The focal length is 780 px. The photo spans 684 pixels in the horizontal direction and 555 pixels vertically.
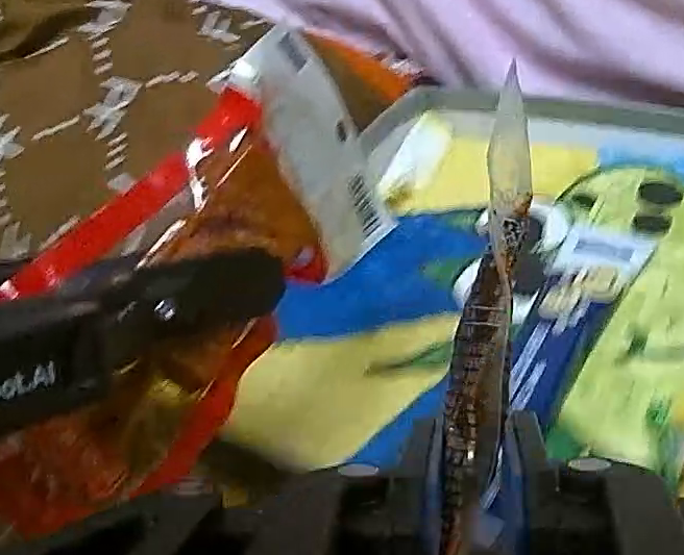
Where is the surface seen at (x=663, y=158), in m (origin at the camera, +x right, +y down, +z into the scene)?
(0.173, -0.065, 0.390)

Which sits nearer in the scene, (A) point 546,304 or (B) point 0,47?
(A) point 546,304

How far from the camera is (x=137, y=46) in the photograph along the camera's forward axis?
41.0 centimetres

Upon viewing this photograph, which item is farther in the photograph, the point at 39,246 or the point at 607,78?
the point at 607,78

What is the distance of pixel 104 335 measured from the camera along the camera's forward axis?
0.494 feet

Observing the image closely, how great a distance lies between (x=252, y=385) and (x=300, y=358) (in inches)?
1.05

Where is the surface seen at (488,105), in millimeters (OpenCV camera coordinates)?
(85, -102, 445)

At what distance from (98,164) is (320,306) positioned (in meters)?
0.14

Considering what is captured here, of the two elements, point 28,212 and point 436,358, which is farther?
point 28,212

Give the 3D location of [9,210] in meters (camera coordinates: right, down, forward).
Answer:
(-0.180, -0.034, 0.388)

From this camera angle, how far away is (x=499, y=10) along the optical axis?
445 millimetres

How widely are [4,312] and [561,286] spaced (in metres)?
0.26

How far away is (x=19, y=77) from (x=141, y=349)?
319 mm

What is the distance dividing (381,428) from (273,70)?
17.1 centimetres

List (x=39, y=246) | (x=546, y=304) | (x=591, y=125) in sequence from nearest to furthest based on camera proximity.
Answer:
(x=546, y=304), (x=39, y=246), (x=591, y=125)

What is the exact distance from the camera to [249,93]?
21.0 centimetres

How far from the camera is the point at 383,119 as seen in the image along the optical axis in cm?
44.6

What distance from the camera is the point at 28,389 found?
0.458 feet

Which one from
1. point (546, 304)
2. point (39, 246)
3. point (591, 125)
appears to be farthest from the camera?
point (591, 125)

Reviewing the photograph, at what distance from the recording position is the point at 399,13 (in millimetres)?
465

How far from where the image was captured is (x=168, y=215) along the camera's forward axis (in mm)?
201

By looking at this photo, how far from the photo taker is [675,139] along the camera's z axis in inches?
15.21

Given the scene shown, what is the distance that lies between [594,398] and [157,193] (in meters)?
0.20
